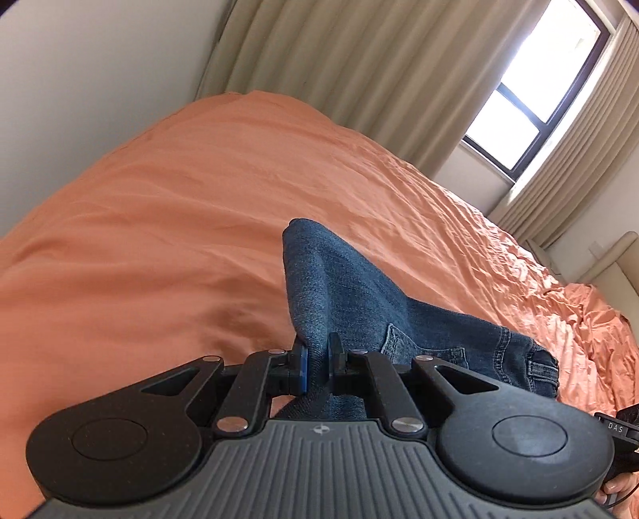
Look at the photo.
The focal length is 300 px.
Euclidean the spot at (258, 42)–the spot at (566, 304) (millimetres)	1951
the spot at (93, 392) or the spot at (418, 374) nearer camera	spot at (418, 374)
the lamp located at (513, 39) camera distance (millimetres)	No lamp in view.
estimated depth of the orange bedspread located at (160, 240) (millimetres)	304
